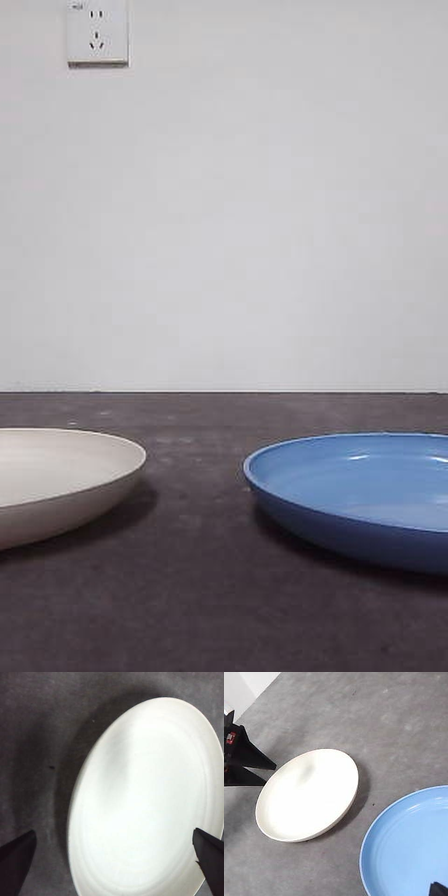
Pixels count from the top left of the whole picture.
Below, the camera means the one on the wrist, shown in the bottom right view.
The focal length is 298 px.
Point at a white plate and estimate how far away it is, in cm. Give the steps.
Location: (308, 795)
Edge pixels: (259, 828), (355, 764)
Span in the image = sqrt((355 - 259)^2 + (828 - 764)^2) = 115 px
Actual span: about 19.5 cm
Depth = focal length * actual span / span in the image = 298 * 19.5 / 115 = 50.5 cm
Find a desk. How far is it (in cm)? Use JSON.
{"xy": [420, 722], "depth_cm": 51.8}
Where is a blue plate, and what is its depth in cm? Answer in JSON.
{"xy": [446, 858], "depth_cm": 36.7}
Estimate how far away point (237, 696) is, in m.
1.401
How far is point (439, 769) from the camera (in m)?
0.449
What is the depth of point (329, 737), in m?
0.611
